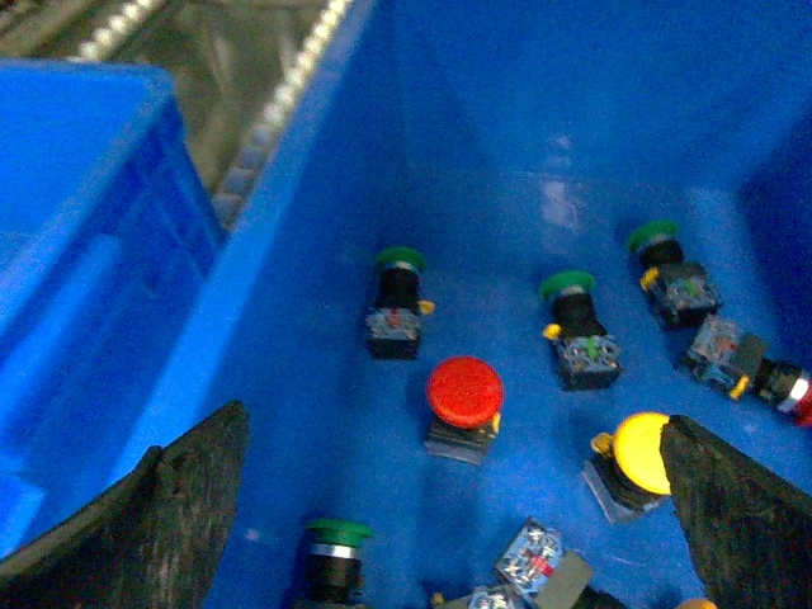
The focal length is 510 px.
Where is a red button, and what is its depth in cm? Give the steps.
Pixel: (466, 392)
Edge pixels: (428, 392), (503, 392)
Span in the image = 503 − 428 = 75 px
Actual span ≈ 4.1 cm
Distance = focal length × actual span / span in the image = 510 × 4.1 / 75 = 27.9 cm
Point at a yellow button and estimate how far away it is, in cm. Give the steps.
Pixel: (638, 434)
Edge pixels: (640, 414), (642, 487)
Span in the image = √((642 − 640)² + (487 − 414)²) = 73 px
Actual span ≈ 3.6 cm
Distance = focal length × actual span / span in the image = 510 × 3.6 / 73 = 25.2 cm
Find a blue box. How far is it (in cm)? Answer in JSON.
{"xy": [111, 235], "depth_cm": 24.4}
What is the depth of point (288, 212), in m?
0.209
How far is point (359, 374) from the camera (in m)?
0.347
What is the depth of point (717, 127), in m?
0.406
